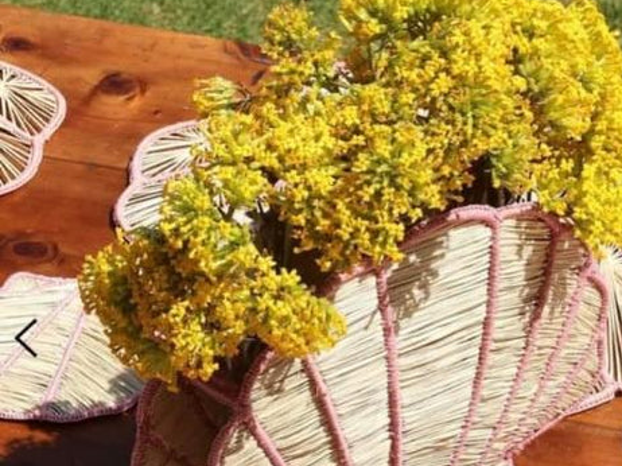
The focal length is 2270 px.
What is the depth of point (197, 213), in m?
1.65
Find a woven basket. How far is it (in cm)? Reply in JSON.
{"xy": [392, 418], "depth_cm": 183.4}
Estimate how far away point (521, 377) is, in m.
1.90
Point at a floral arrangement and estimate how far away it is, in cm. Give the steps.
Location: (372, 159)
Opposite edges: (89, 309), (614, 38)
Size in pixels = √((614 − 89)² + (309 − 38)²) = 591 px
True size ≈ 44.3 cm
Distance from the camera = focal length × true size / size in pixels = 2270 × 44.3 / 591 = 170.2 cm
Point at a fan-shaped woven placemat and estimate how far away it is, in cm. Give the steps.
Location: (155, 173)
Opposite edges: (121, 228), (187, 121)
Size in pixels = √((187 − 121)² + (228 − 121)²) = 126 px
True size ≈ 13.1 cm
Distance from the camera = focal length × true size / size in pixels = 2270 × 13.1 / 126 = 236.0 cm
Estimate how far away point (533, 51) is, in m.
1.74
